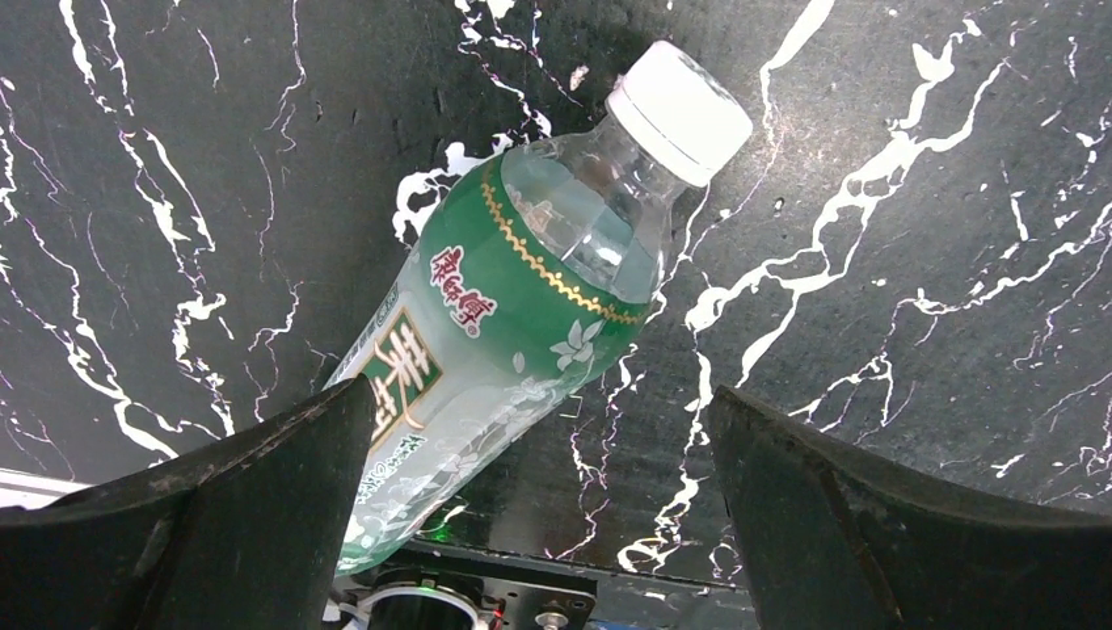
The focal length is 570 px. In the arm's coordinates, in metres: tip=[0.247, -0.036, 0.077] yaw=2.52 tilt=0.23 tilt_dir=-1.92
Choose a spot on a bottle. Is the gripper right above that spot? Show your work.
Bottle: pixel (512, 314)
Spot straight below the gripper: (538, 391)
Error right in the picture: about -0.005 m
Error up in the picture: about 0.028 m
Picture right, in the arm's axes = (cos(yaw), sin(yaw)) = (cos(2.52), sin(2.52)) = (-0.813, 0.582)
Picture up, in the arm's axes = (-sin(yaw), cos(yaw)) = (-0.582, -0.813)
Move = error right * picture right + error up * picture up = -0.005 * (-0.813, 0.582) + 0.028 * (-0.582, -0.813) = (-0.012, -0.026) m
Target = tip + move = (0.247, -0.036) + (-0.012, -0.026) = (0.235, -0.062) m
Distance to move = sqrt((-0.012)^2 + (-0.026)^2) = 0.029 m
Lined up (within 0.02 m)? 0.029 >= 0.02, so no
